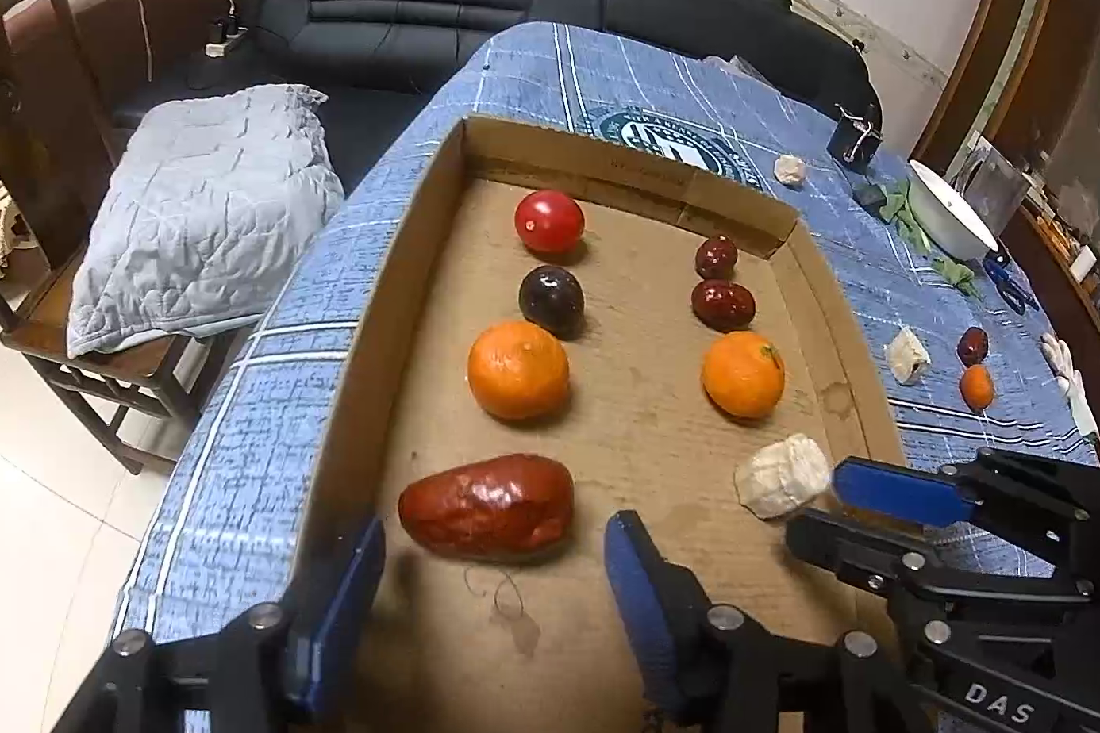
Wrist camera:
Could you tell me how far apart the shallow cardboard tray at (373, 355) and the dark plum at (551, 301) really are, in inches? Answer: About 2.7 in.
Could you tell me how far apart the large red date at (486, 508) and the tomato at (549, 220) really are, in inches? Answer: About 5.1 in.
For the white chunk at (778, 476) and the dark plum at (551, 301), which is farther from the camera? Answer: The dark plum lies farther out.
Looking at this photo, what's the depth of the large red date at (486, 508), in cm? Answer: Approximately 11.9 cm.
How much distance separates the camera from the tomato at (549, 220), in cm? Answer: That's 19.5 cm.
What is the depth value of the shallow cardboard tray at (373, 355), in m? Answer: Maybe 0.142 m.
